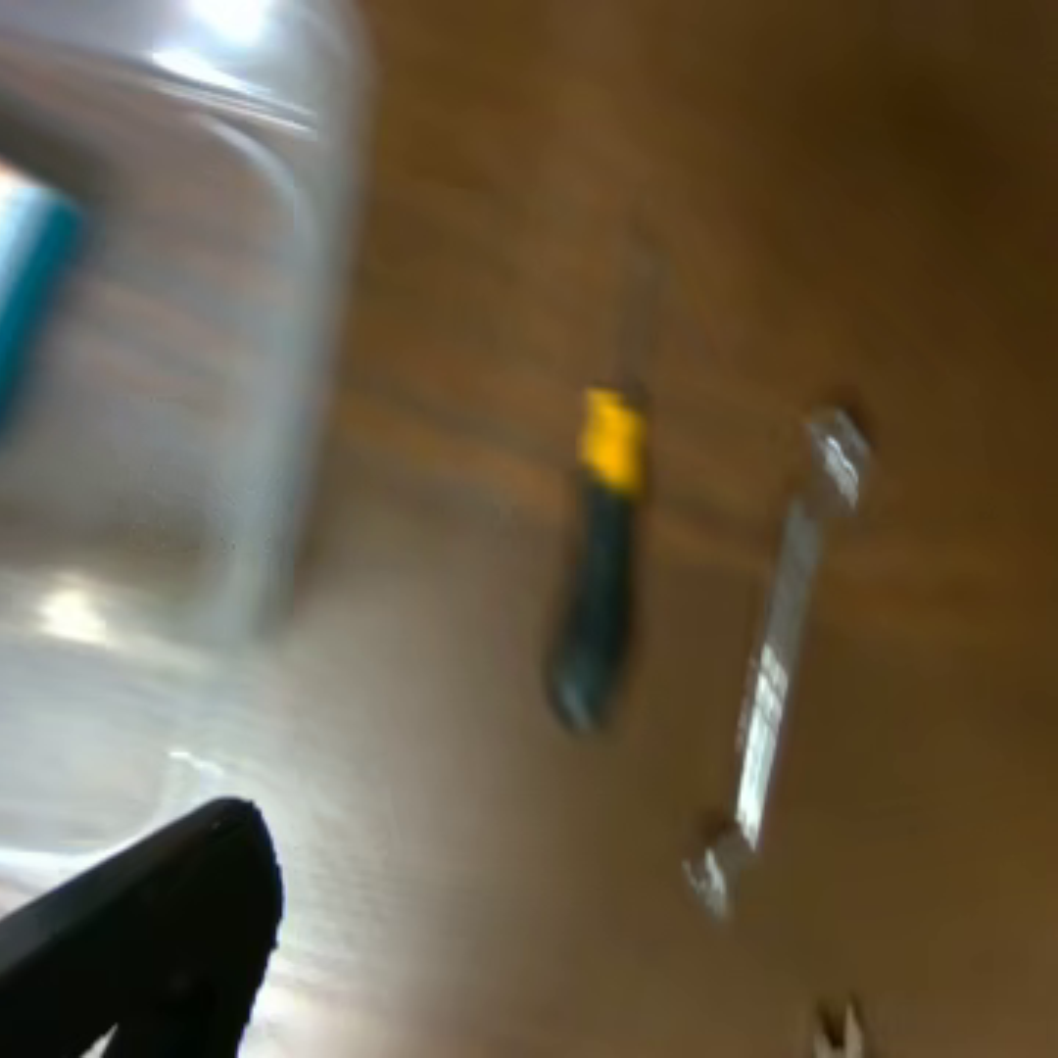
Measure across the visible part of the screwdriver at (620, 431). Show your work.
Real size ≈ 15.1 cm
Opposite edges: (577, 729), (648, 238)
Size in the image = sqrt((648 - 577)^2 + (729 - 238)^2) = 496 px
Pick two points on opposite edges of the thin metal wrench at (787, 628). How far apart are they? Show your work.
Real size ≈ 17.4 cm
Opposite edges: (709, 910), (847, 415)
Size in the image = sqrt((847 - 709)^2 + (910 - 415)^2) = 514 px
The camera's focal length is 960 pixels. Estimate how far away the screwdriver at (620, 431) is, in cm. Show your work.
Depth = focal length * real size / size in the image = 960 * 15.1 / 496 = 29.2 cm
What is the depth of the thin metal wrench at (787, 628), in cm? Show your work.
Depth = focal length * real size / size in the image = 960 * 17.4 / 514 = 32.5 cm
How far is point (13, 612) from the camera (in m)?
0.27
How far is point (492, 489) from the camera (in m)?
0.29
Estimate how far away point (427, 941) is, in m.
0.31
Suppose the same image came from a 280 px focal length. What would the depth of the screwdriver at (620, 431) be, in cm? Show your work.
Depth = focal length * real size / size in the image = 280 * 15.1 / 496 = 8.5 cm
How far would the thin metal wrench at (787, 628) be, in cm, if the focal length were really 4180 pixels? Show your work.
Depth = focal length * real size / size in the image = 4180 * 17.4 / 514 = 141.5 cm
